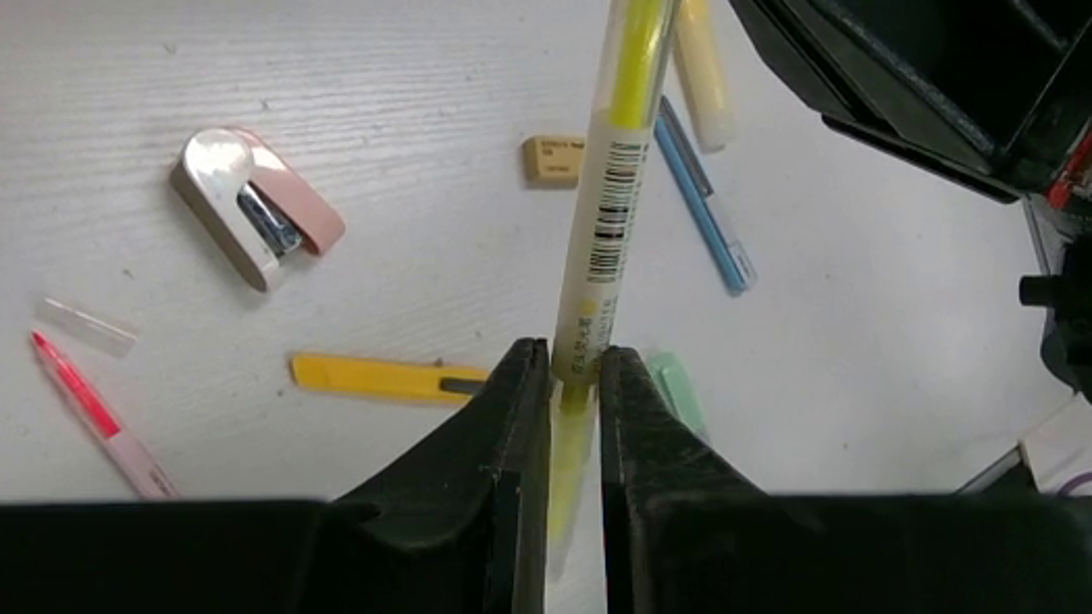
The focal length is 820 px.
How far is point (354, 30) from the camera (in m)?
0.376
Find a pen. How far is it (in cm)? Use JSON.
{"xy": [105, 425], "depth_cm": 29.3}
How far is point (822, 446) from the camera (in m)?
0.520
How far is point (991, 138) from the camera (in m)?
0.142
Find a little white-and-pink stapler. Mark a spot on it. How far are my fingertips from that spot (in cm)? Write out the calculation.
Where the fingertips would meet: at (581, 358), depth ≈ 14.9 cm
Little white-and-pink stapler: at (254, 205), depth ≈ 31.7 cm
Ahead = object depth - fingertip depth = 31.7 - 14.9 = 16.8 cm
Right of the fingertips ≈ -13.4 cm
Down from the fingertips ≈ -4.2 cm
Total distance = sqrt(ahead^2 + right^2 + down^2) = sqrt(16.8^2 + (-13.4)^2 + (-4.2)^2) = 21.9 cm
